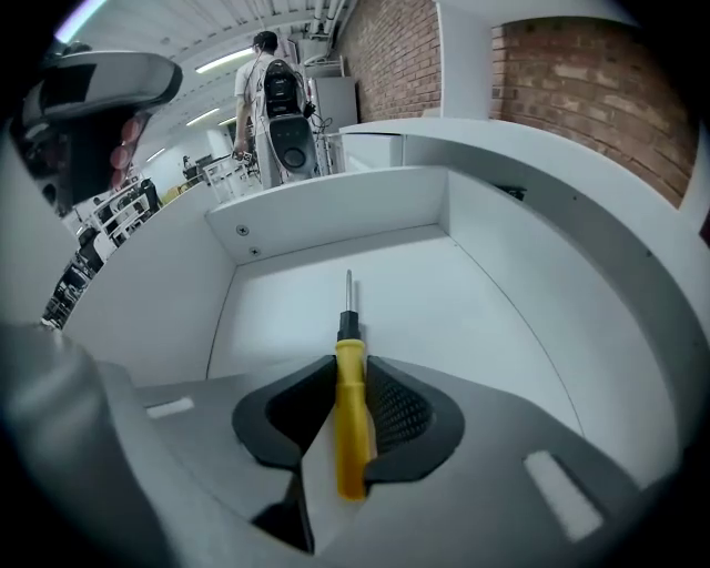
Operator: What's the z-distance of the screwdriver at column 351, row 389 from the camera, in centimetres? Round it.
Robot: 10 cm.
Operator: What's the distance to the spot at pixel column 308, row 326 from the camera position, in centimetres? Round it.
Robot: 14 cm.
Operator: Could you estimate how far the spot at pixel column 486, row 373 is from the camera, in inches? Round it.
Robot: 4 in.
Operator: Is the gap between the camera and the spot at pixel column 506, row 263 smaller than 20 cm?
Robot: Yes.
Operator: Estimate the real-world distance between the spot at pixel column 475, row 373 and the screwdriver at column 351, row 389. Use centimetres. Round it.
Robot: 9 cm.
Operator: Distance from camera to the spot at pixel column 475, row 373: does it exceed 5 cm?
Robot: Yes.
